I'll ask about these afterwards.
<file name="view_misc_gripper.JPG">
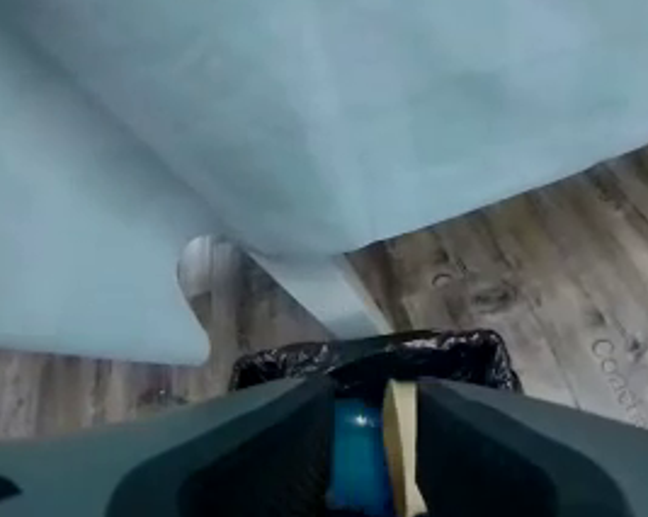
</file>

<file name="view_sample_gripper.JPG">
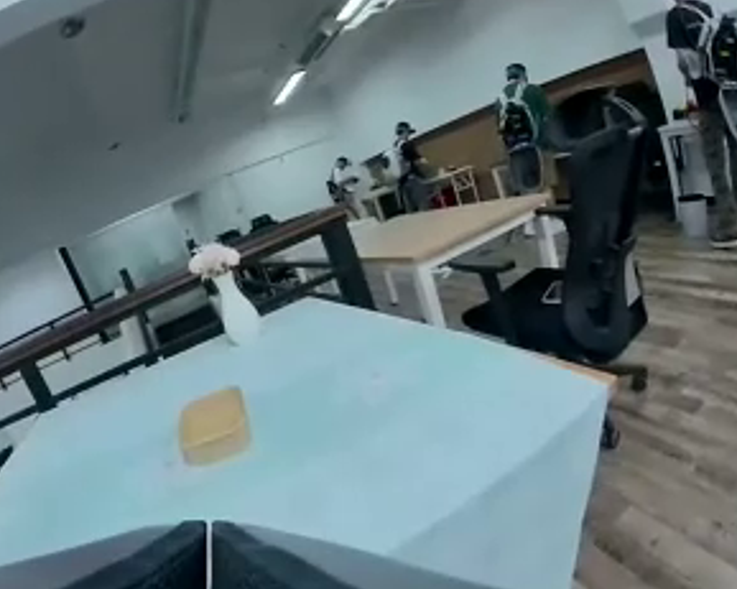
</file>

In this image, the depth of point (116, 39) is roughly 3.099 metres.
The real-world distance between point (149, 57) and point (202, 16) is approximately 0.897 metres.
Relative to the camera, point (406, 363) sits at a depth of 0.657 metres.
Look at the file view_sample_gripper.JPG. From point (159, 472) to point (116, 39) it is 4.513 metres.
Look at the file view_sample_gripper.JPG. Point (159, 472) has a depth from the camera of 0.490 metres.
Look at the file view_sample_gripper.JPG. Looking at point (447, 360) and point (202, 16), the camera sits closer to point (447, 360).
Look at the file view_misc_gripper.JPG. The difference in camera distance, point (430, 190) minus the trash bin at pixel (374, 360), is -0.135 metres.
